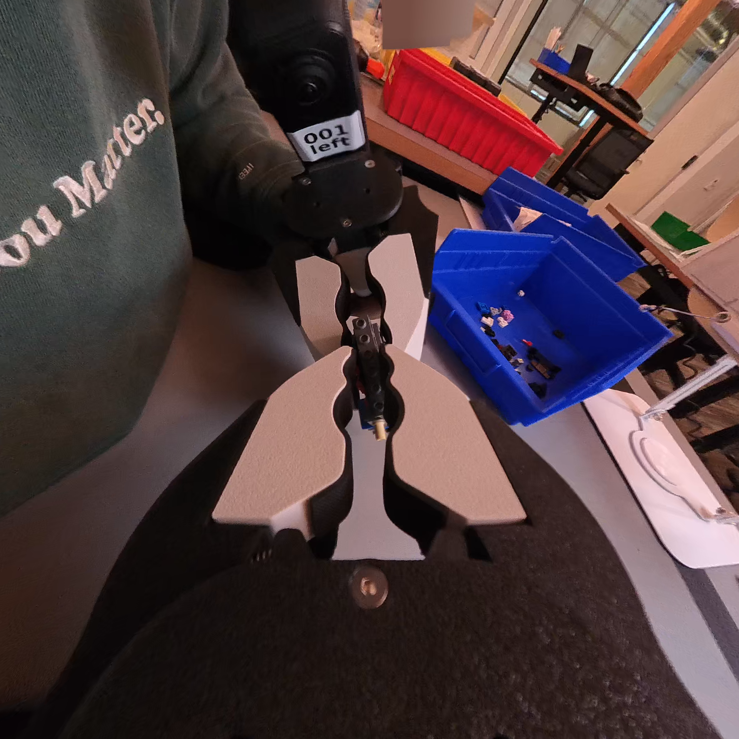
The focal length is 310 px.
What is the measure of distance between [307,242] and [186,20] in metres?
0.192

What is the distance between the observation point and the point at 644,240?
159.8cm

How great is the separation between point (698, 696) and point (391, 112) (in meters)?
0.937

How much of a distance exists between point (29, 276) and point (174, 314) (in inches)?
4.56

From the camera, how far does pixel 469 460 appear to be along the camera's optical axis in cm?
7.6

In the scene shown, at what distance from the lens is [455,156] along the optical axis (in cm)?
70.1

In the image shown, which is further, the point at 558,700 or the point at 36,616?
the point at 36,616

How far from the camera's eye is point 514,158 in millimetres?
726

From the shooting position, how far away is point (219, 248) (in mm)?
305

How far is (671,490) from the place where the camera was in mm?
375

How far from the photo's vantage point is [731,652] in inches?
10.97

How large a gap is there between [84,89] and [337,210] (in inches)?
4.32

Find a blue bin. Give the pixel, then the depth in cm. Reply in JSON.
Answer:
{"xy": [599, 320], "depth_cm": 47.4}

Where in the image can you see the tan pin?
[380,432]

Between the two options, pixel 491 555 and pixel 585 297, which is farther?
pixel 585 297

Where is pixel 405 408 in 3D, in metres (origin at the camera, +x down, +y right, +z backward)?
(0.012, 0.011, -0.093)

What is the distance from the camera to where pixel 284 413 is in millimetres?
90

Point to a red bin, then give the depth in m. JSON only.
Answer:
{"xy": [460, 100], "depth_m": 0.642}

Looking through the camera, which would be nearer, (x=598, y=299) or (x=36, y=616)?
(x=36, y=616)

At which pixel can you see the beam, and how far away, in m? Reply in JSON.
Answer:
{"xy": [372, 372], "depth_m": 0.137}

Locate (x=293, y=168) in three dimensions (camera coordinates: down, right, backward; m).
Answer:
(-0.180, -0.069, -0.278)
